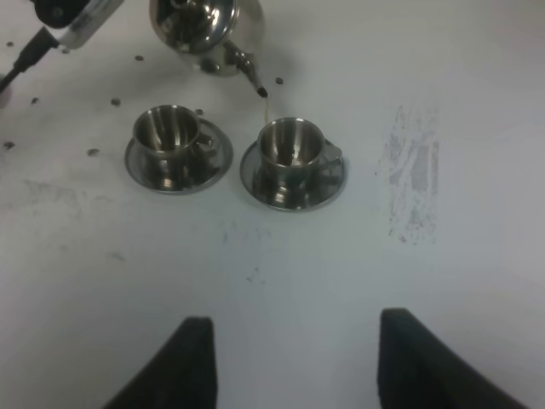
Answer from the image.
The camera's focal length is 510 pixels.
- Width across the cup at [292, 145], please.
[A] 2.4 inches
[B] 1.2 inches
- [A]
- Which is closer: the stainless steel teapot, the cup at [292, 145]?
[A] the stainless steel teapot
[B] the cup
- [A]
- Judging from the image, how far is the stainless steel teapot at [218, 33] from the cup at [292, 145]?
[A] 15.0 inches
[B] 8.3 inches
[C] 4.6 inches
- [C]
